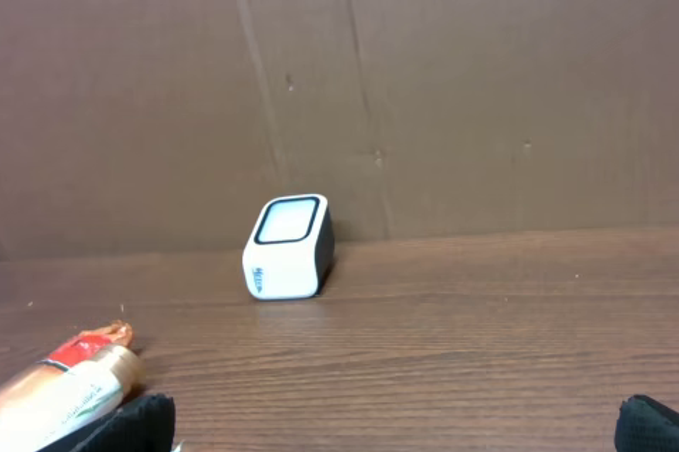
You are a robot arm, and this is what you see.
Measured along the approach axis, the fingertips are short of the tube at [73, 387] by 0.216 m.
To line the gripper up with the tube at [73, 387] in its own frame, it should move 0.259 m to the left and 0.180 m down.
